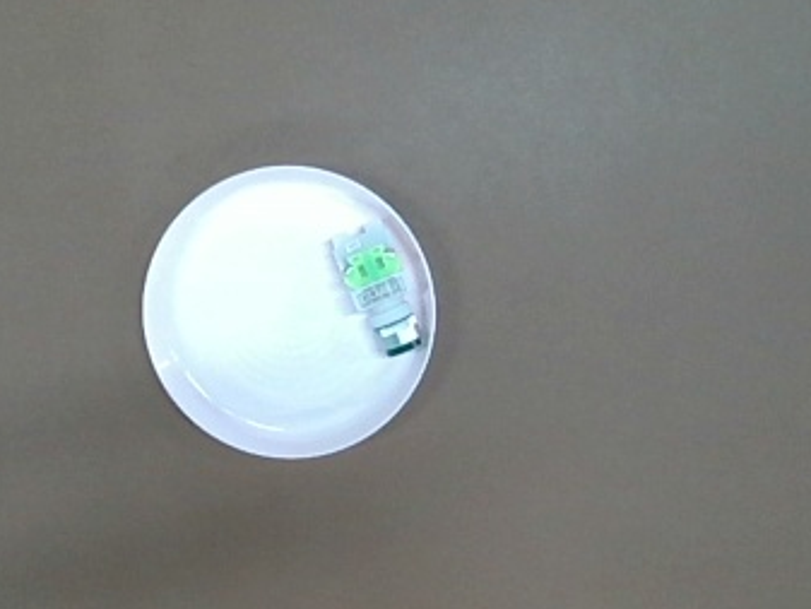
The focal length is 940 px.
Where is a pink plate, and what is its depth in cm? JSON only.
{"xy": [251, 352], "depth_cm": 60.3}
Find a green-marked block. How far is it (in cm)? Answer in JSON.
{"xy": [376, 290], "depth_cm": 56.8}
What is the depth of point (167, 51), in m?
0.574
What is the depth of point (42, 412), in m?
0.619
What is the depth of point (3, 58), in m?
0.577
